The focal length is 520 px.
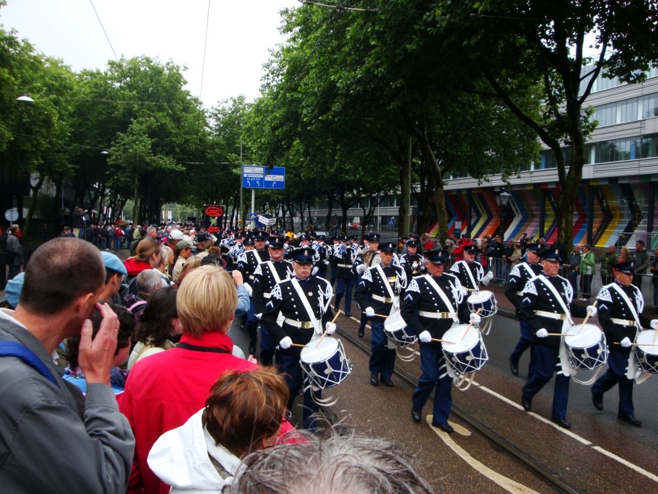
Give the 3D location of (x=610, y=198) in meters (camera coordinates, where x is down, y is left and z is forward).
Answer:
(-3.53, -20.46, 37.69)

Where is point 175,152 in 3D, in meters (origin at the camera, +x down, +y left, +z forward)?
(-7.73, 12.51, 42.25)

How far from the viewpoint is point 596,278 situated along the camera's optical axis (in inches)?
615

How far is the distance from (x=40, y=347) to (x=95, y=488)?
1.52 ft

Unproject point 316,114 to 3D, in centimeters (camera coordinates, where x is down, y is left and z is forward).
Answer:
(-492, 47, 1930)

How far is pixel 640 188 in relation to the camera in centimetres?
3519

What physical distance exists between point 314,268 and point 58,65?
39840 mm

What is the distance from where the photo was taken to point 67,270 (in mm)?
1771

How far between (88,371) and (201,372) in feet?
2.08

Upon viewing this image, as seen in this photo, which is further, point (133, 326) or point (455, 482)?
point (455, 482)

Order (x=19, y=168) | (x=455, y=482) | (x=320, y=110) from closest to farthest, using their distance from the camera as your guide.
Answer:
(x=455, y=482)
(x=320, y=110)
(x=19, y=168)

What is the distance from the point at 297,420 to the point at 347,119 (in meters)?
14.3

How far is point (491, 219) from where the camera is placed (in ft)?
163

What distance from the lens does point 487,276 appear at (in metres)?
10.7

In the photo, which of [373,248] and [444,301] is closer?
[444,301]

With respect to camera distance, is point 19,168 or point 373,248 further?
point 19,168

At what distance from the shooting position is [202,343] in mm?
2502

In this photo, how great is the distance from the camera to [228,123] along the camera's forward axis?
48562 mm

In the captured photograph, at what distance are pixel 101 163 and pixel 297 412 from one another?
42.6m

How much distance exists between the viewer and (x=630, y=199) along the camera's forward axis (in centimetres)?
3588

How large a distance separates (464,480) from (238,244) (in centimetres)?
1383

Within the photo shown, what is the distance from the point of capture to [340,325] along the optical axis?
12.4 meters

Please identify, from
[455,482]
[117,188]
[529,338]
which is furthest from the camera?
[117,188]
